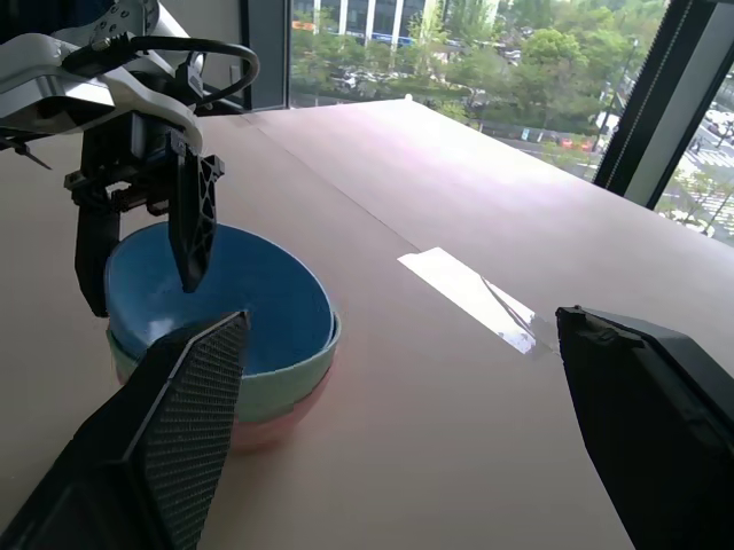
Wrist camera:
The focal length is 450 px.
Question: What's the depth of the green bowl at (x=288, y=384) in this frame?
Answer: ~8.7 inches.

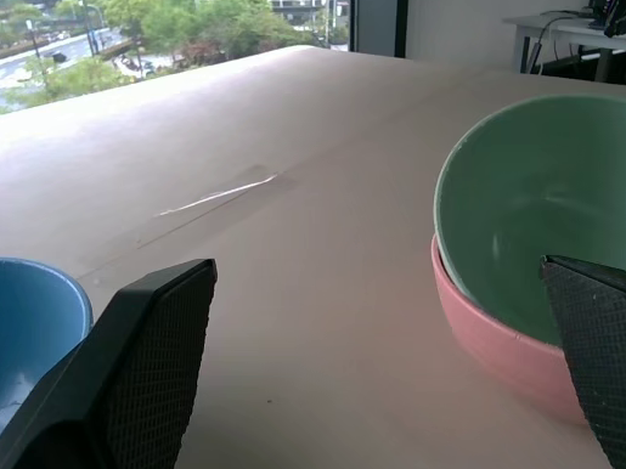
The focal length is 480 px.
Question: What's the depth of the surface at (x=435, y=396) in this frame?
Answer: ~7.9 inches.

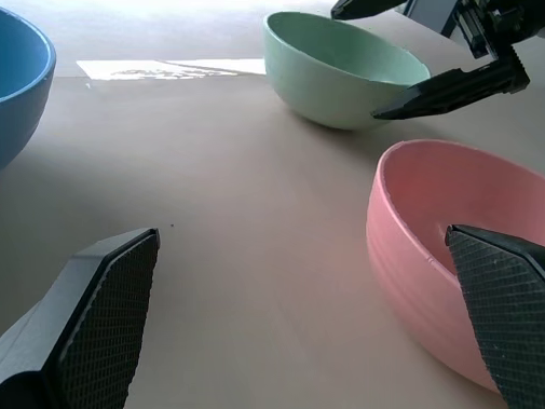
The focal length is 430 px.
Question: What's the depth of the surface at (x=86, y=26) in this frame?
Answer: ~14.8 inches.

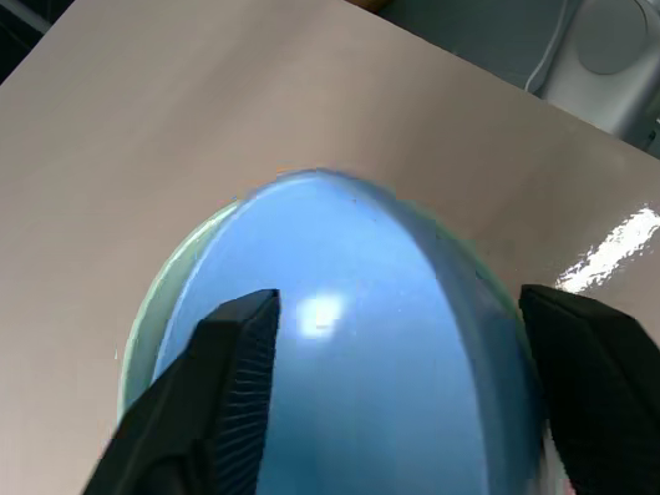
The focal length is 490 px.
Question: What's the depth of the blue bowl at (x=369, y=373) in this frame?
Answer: ~5.8 inches.

